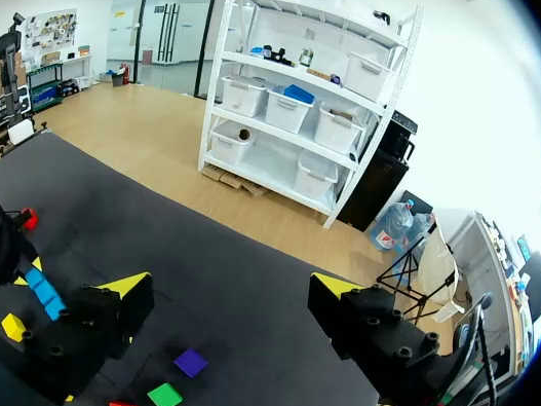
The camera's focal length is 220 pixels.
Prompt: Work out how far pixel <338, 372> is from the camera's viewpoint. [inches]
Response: 10.2

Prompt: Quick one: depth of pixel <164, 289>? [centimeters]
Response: 28.4

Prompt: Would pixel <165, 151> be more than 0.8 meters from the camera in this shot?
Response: Yep.

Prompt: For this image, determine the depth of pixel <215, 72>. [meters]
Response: 1.209

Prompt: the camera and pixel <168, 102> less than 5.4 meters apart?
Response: Yep.

